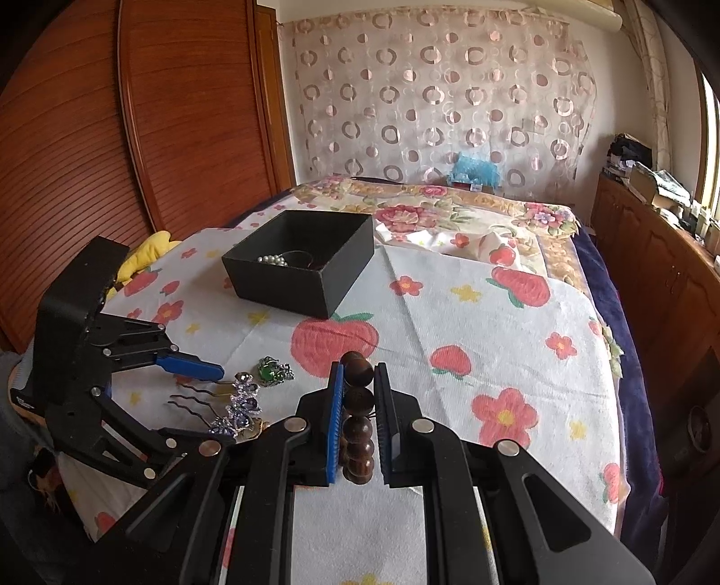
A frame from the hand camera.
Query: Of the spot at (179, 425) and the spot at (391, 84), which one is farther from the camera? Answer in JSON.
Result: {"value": "spot at (391, 84)"}
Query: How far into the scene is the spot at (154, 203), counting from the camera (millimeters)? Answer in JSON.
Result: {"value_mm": 740}
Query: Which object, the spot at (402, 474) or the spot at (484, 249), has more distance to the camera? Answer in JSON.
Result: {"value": "spot at (484, 249)"}
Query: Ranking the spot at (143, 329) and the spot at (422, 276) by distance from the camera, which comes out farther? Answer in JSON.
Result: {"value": "spot at (422, 276)"}
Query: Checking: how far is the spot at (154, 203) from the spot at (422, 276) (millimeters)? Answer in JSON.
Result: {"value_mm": 963}
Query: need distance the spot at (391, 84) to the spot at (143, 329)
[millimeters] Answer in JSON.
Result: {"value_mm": 2117}
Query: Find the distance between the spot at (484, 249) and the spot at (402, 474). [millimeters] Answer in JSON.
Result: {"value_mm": 788}
